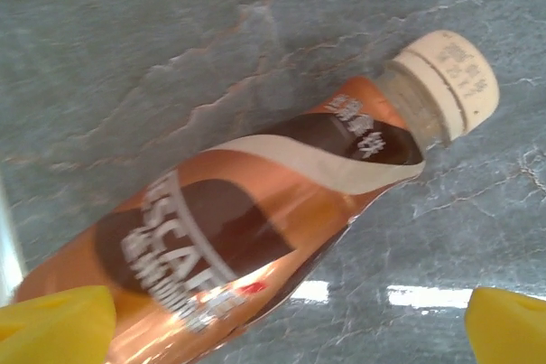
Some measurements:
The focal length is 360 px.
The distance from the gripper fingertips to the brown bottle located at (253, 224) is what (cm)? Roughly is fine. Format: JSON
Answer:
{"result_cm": 2}
